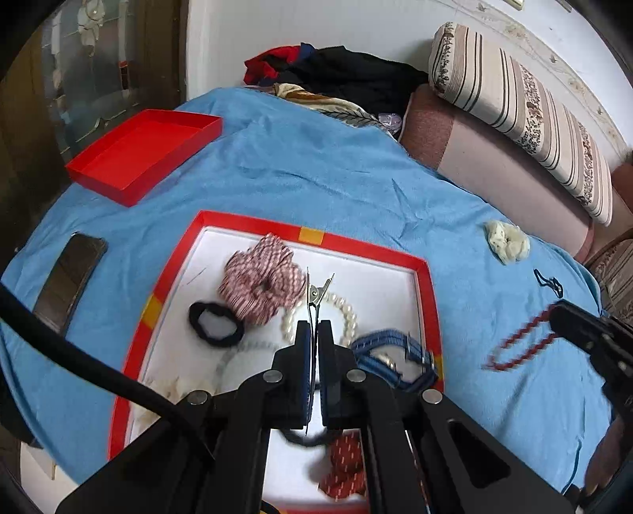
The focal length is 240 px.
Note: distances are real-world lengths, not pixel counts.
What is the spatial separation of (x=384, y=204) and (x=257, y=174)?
19.4 centimetres

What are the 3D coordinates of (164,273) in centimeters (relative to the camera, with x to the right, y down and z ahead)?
(-13.5, 0.7, 18.9)

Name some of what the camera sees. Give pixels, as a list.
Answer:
- metal hair clip (315, 295)

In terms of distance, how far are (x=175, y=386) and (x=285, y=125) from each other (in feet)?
1.487

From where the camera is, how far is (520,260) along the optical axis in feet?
1.203

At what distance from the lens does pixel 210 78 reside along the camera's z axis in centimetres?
73.4

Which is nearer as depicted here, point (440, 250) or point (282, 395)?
point (282, 395)

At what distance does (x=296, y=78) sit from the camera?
514mm

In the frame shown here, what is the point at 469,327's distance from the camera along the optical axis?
0.835 feet

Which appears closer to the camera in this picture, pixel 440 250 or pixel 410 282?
pixel 410 282

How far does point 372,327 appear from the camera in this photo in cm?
22.6

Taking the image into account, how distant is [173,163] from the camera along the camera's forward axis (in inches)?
11.86

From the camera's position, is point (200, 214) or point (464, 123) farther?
point (464, 123)

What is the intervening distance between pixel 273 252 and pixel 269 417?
0.168m

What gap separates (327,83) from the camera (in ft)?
1.651

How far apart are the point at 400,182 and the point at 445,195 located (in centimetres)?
12.3

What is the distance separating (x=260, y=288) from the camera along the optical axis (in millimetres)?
195

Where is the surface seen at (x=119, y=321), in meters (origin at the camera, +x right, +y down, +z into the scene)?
(-0.190, 0.055, 0.176)
